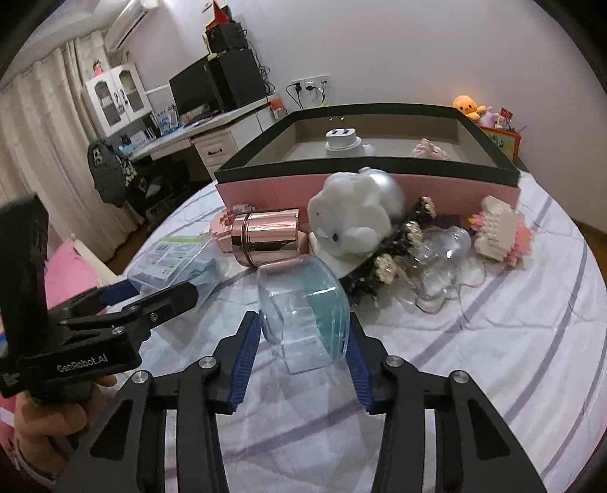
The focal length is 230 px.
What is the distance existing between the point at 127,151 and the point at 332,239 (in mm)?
2443

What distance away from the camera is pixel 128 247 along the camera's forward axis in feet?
6.278

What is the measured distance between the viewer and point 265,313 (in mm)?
107

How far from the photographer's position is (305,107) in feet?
4.075

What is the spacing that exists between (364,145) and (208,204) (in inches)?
8.23

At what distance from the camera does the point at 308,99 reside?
3.910 feet

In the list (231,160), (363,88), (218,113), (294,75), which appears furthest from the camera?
(218,113)

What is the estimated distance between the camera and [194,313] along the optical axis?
0.549 ft

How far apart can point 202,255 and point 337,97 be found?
4.577 ft

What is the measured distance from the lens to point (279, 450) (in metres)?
0.090

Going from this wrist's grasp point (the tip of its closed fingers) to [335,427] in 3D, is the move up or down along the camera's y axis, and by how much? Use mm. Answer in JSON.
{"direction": "down", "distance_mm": 47}

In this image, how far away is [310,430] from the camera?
0.095 meters

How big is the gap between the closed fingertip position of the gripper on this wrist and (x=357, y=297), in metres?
0.038

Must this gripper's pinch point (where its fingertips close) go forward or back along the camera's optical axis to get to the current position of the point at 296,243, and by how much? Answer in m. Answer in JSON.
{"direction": "forward", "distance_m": 0.028}

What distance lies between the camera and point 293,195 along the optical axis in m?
0.205

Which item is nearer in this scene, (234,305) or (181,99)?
(234,305)

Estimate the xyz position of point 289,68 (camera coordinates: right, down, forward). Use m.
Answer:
(-0.060, -1.173, 1.079)

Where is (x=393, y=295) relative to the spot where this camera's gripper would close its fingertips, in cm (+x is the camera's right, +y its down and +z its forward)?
(5.9, -1.4, 1.1)

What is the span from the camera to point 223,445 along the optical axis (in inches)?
3.72

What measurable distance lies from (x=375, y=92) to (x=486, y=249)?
1.318 m

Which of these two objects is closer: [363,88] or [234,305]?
[234,305]

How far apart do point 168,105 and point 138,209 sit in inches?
41.66

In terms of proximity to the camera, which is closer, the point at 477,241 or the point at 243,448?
the point at 243,448

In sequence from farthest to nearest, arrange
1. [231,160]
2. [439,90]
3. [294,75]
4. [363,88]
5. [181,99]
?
1. [181,99]
2. [294,75]
3. [363,88]
4. [439,90]
5. [231,160]

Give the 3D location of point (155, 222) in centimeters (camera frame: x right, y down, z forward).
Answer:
(-132.0, -35.1, 184.2)

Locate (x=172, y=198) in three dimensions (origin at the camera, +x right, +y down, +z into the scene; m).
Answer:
(-1.054, -0.512, 1.706)

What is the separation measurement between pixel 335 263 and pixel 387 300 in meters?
0.041
